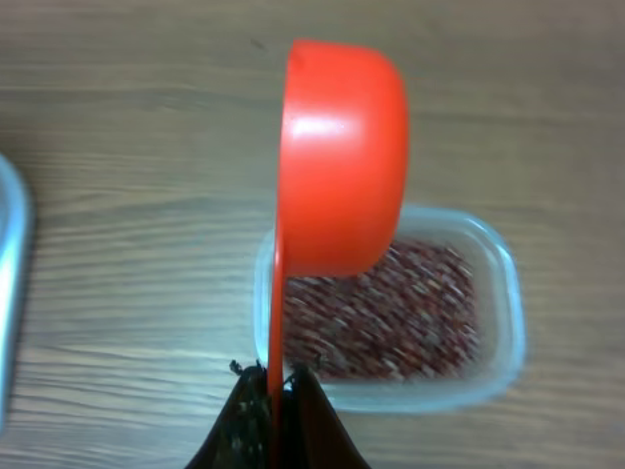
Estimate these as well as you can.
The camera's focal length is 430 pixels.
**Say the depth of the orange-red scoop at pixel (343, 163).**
9.0 cm

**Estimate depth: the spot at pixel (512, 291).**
26.3 cm

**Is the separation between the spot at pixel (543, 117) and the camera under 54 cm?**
yes

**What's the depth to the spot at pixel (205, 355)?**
31.1 cm

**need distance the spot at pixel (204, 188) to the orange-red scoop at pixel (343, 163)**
27.3 cm

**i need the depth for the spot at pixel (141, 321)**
31.4 cm

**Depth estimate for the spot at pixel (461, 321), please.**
29.0 cm

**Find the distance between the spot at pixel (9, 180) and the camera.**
31.2 cm

